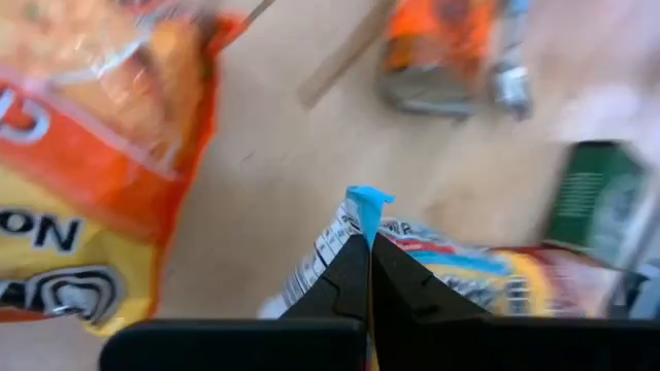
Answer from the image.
**Tell me how much more distant the point at <641, 36> is than the point at <187, 173>.**
Depth-wise, the point at <641, 36> exceeds the point at <187, 173> by 7.3 inches.

**The point at <491, 42> is how far from the point at <51, 25>?**
The real-world distance between the point at <51, 25> and the point at <491, 42> is approximately 8.4 inches.

**please estimate depth for the point at <122, 121>**
The z-distance from the camera to the point at <122, 121> is 3.4 inches.

